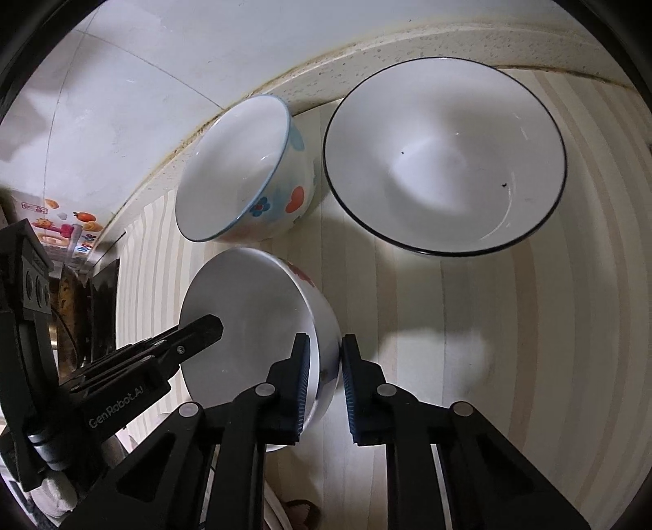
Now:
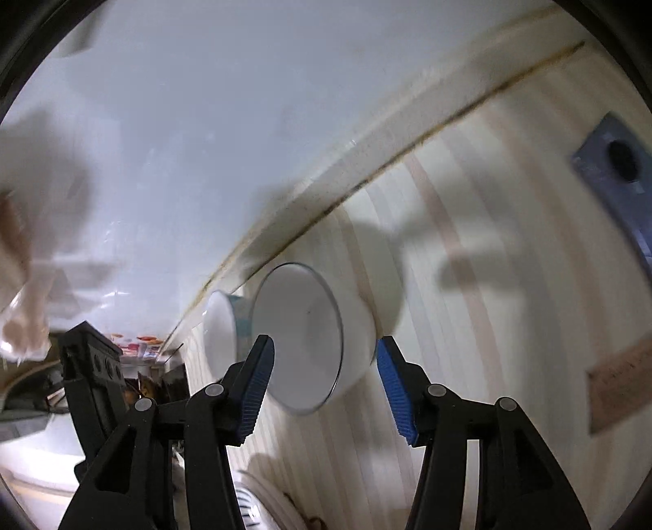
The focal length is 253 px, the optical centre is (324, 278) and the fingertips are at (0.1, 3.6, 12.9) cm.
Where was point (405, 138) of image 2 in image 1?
[527, 58]
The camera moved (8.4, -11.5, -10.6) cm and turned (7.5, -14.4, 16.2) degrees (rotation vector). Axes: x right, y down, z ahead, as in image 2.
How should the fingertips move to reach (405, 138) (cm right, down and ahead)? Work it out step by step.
Match in image 1: (527, 58)
Lens distortion: too large to triangulate
Depth by eye: about 17.2 cm
Right of the camera: about 6.5 cm
Down from the camera: about -11.1 cm
Offset = (right, down, depth) - fingertips = (6.5, -11.1, 17.2) - (0.1, 3.6, 12.9) = (6.4, -14.7, 4.3) cm
Would closing now pinch that exact spot? no
